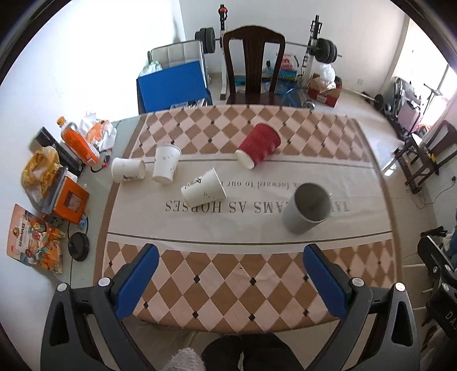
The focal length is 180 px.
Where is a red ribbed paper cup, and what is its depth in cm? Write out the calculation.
Pixel: (258, 145)
Opposite edges: (246, 135), (267, 156)
Apparent span = √((267 − 246)² + (156 − 135)²) = 30 px
Actual span ≈ 7.4 cm
Depth = focal length × actual span ÷ apparent span = 180 × 7.4 ÷ 30 = 44.4 cm
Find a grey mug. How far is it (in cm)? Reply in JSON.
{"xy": [307, 208], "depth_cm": 37.1}
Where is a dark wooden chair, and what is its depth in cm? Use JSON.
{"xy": [254, 65], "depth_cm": 97.4}
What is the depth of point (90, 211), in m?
0.43
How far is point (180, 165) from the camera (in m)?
0.48
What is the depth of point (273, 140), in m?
0.43
